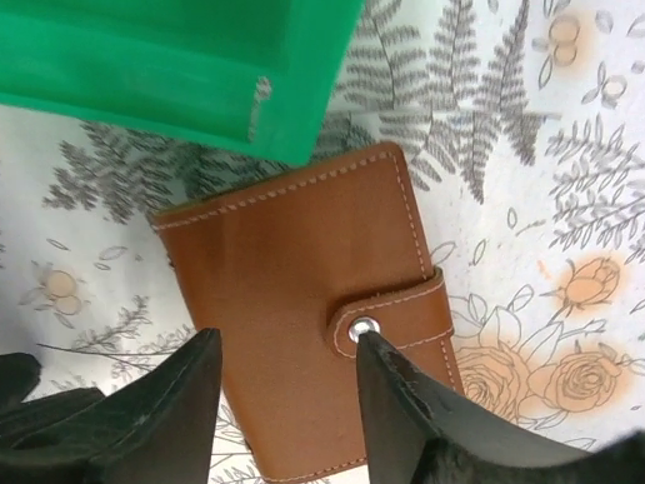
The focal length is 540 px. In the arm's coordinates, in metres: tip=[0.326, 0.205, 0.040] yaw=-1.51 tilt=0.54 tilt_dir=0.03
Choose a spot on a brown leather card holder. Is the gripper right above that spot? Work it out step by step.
Brown leather card holder: at (299, 254)
Spot straight below the gripper: (288, 310)
Error right in the picture ~ 0.003 m
Error up in the picture ~ 0.019 m
Picture right, in the arm's axes = (cos(yaw), sin(yaw)) = (cos(-1.51), sin(-1.51)) = (0.061, -0.998)
Picture up, in the arm's axes = (-sin(yaw), cos(yaw)) = (0.998, 0.061)
Move = error right * picture right + error up * picture up = 0.003 * (0.061, -0.998) + 0.019 * (0.998, 0.061) = (0.019, -0.002) m
Target = tip + move = (0.326, 0.205) + (0.019, -0.002) = (0.345, 0.203) m
Distance to move = sqrt(0.019**2 + (-0.002)**2) = 0.019 m
Lined up (within 0.02 m)? 0.019 < 0.02, so yes
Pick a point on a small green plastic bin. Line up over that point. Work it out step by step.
Small green plastic bin: at (188, 54)
Spot straight below the gripper: (288, 310)
Error right in the picture ~ -0.022 m
Error up in the picture ~ 0.073 m
Picture right, in the arm's axes = (cos(yaw), sin(yaw)) = (cos(-1.51), sin(-1.51)) = (0.061, -0.998)
Picture up, in the arm's axes = (-sin(yaw), cos(yaw)) = (0.998, 0.061)
Move = error right * picture right + error up * picture up = -0.022 * (0.061, -0.998) + 0.073 * (0.998, 0.061) = (0.072, 0.026) m
Target = tip + move = (0.326, 0.205) + (0.072, 0.026) = (0.398, 0.231) m
Distance to move = sqrt(0.072**2 + 0.026**2) = 0.077 m
Lined up already (within 0.02 m)? 0.077 >= 0.02, so no
